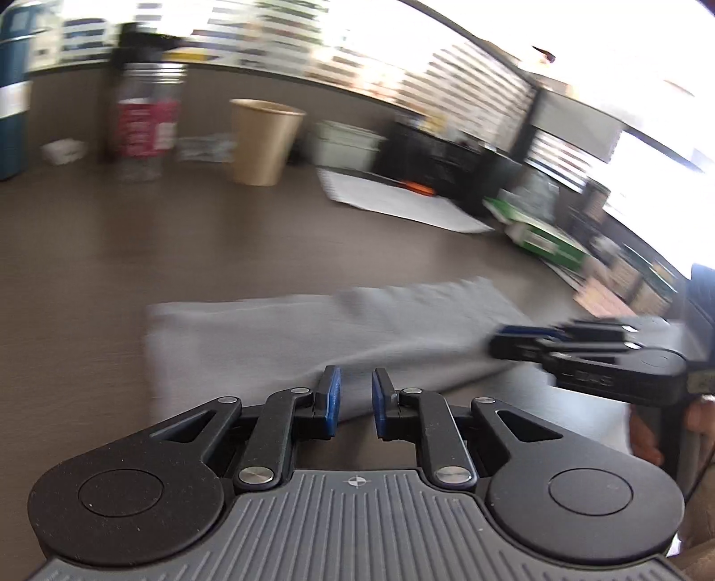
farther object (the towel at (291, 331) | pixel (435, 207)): pixel (435, 207)
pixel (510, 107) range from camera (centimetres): 66.5
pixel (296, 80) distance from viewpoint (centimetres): 44.6
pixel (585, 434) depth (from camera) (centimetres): 19.7
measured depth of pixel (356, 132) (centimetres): 50.1
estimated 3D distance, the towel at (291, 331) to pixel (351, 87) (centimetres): 49.4
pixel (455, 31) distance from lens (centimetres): 48.1
